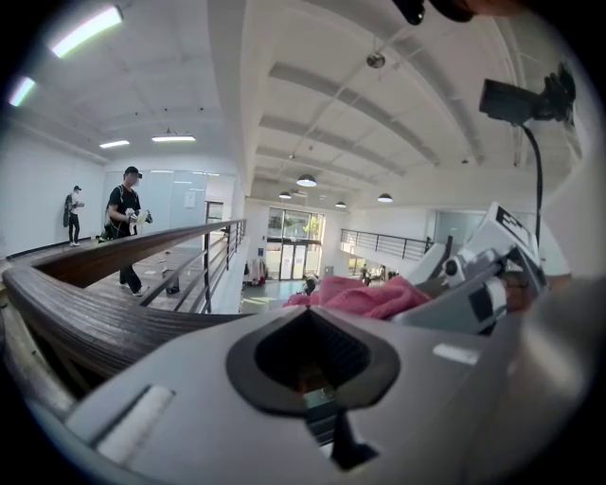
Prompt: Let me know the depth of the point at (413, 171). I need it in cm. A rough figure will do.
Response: It's 454 cm away.

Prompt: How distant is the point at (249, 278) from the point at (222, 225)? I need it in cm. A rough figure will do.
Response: Close to 605 cm.

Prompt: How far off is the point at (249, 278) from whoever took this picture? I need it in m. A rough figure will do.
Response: Its depth is about 7.04 m.

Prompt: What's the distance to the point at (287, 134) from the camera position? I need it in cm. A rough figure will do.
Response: 360 cm, roughly.

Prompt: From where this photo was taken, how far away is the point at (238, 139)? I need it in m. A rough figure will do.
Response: I'd estimate 1.58 m.

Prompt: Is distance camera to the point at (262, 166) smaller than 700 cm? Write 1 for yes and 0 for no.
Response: 1

